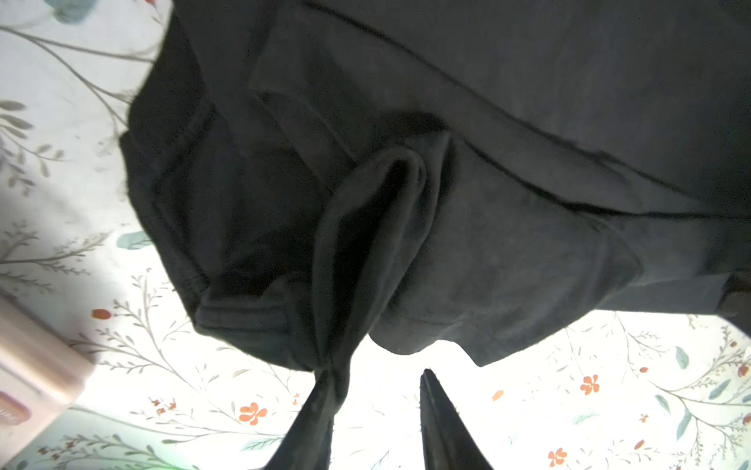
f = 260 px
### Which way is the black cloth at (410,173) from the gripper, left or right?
right

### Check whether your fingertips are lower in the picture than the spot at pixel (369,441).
no

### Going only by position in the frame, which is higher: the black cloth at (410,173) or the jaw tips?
the black cloth at (410,173)

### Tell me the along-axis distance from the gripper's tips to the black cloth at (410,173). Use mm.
34

